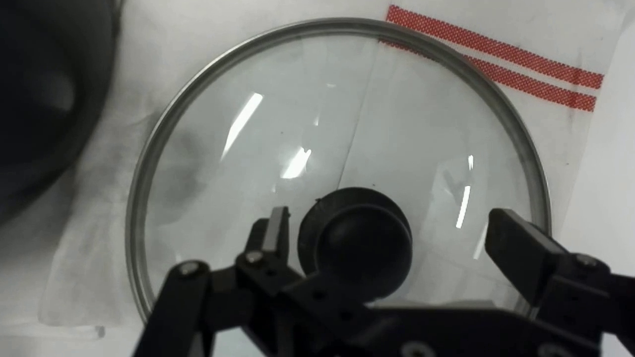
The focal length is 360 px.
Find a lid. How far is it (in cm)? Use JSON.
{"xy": [340, 104], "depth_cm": 21.9}
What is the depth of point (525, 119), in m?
0.228
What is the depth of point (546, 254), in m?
0.118
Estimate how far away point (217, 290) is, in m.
0.102
